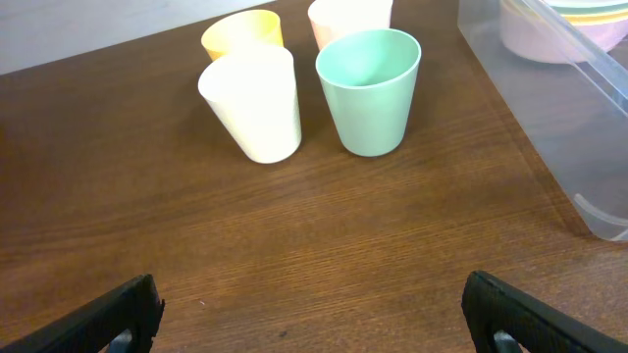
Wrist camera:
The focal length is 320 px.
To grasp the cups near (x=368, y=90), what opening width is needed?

About 2.6 in.

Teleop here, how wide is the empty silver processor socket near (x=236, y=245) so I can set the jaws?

This photo doesn't show any empty silver processor socket.

